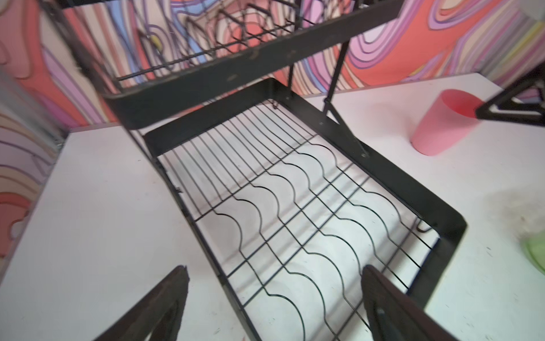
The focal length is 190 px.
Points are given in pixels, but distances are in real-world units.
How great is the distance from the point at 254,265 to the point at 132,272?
173 millimetres

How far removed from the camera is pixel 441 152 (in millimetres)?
405

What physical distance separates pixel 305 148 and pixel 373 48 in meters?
0.340

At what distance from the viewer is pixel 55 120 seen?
415mm

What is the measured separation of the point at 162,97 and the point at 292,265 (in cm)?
23.8

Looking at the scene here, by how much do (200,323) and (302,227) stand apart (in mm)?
172

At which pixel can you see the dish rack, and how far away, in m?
(414,193), 0.285 m

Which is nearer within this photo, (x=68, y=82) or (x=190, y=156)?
(x=190, y=156)

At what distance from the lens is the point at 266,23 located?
15.36 inches

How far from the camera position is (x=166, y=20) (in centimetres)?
34.8

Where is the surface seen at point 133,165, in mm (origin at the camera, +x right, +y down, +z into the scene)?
(-266, -9, 371)

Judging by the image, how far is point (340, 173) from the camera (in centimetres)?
33.6

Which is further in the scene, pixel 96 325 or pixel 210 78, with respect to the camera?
pixel 96 325

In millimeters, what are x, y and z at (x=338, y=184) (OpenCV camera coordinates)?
(113, 22, 325)

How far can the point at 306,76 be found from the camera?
1.641ft

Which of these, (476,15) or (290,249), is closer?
(290,249)

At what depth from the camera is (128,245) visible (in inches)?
11.45

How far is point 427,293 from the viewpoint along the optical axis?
0.680 ft
